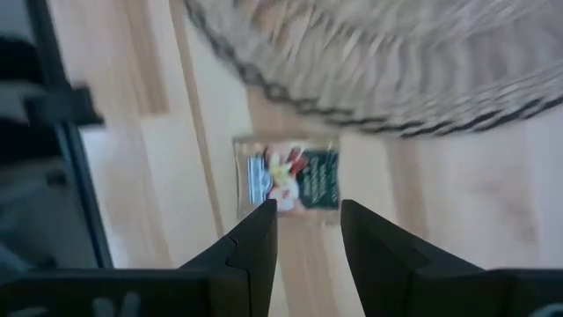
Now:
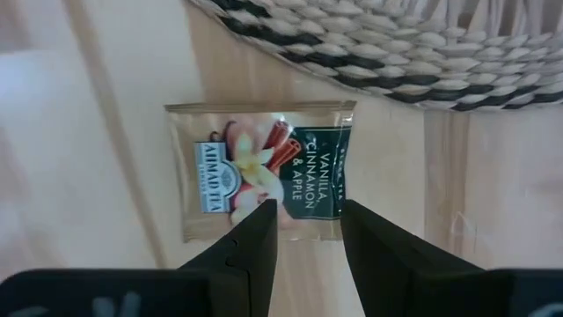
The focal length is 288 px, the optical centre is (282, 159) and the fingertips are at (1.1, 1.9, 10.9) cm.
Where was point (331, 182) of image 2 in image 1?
[327, 184]
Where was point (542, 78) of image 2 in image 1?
[451, 117]
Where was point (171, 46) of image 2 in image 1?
[237, 106]
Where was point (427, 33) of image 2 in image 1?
[377, 94]
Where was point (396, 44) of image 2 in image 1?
[359, 101]
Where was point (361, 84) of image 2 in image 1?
[341, 124]
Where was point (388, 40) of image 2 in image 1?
[354, 99]
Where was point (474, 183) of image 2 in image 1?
[427, 185]
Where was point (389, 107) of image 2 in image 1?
[360, 137]
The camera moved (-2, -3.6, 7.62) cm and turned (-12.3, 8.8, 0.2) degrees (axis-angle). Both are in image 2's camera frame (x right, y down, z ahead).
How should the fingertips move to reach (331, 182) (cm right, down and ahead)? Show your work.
Match in image 1: (327, 184)
Lens distortion: small
Without the rotation = (327, 184) rotated by (12.3, -8.8, -0.2) degrees = (282, 122)
Parallax in y = 122 − 182 = -60 px
Pixels from centre = 122 − 159 = -37 px
Depth = (focal length × move down − pixels from centre × move ahead) / parallax = (288 × (-3.6) − (-37) × 7.62) / (-60) = (-1036.8 − (-281.94)) / (-60) = -754.86 / (-60) = 12.6 cm
Right of the camera = (x − centre x) × depth / focal length = (331 − 282) × 12.6 / 288 = 2.1 cm
Down from the camera = (y − centre y) × depth / focal length = (182 − 159) × 12.6 / 288 = 1.0 cm
From the fingertips = (right, down, depth) − fingertips = (2.1, 1.0, 12.6) − (1.1, 1.9, 10.9) = (1.0, -0.9, 1.7) cm
Between the fingers? no
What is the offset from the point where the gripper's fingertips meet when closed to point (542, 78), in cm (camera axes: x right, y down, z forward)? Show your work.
Match in image 1: (451, 117)
Lens distortion: small
Without the rotation = (451, 117) rotated by (12.3, -8.8, -0.2) degrees = (403, 56)
Parallax in x = 403 − 542 = -139 px
Pixels from centre = 403 − 282 = 121 px
Depth = (focal length × move right − pixels from centre × move ahead) / parallax = (288 × (-2) − 121 × 7.62) / (-139) = (-576 − 922.02) / (-139) = -1498.02 / (-139) = 10.8 cm
Right of the camera ≈ 9.9 cm
Down from the camera ≈ -3.1 cm
From the fingertips = (right, down, depth) − fingertips = (9.9, -3.1, 10.8) − (1.1, 1.9, 10.9) = (8.8, -5.0, -0.1) cm
Between the fingers? no
